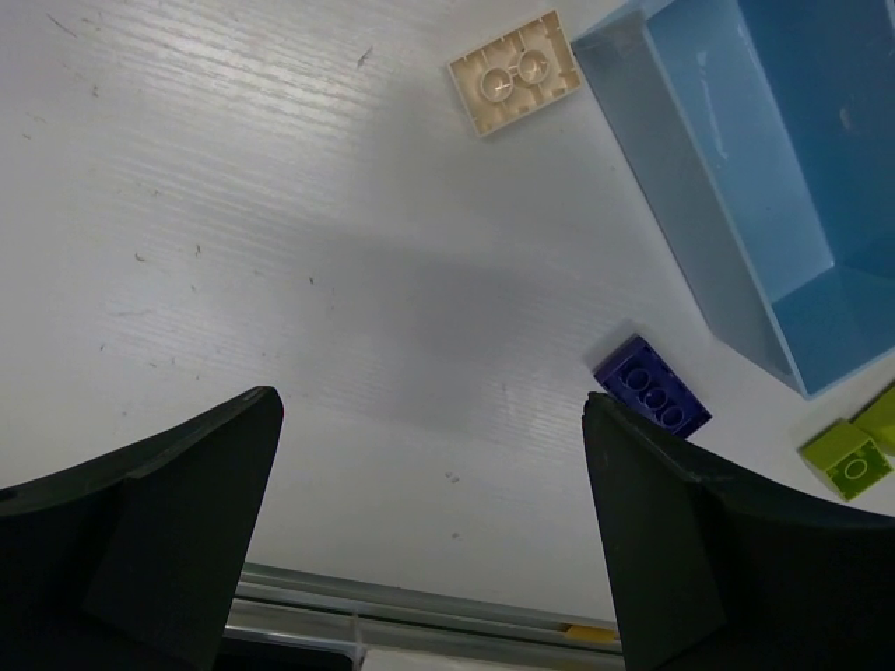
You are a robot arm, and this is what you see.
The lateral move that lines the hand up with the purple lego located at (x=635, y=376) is 10.2 cm to the right.
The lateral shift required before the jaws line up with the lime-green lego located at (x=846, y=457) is 22.9 cm to the right.
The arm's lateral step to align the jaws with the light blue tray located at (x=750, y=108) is 14.1 cm to the right.
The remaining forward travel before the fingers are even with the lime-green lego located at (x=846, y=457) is 6.3 cm.
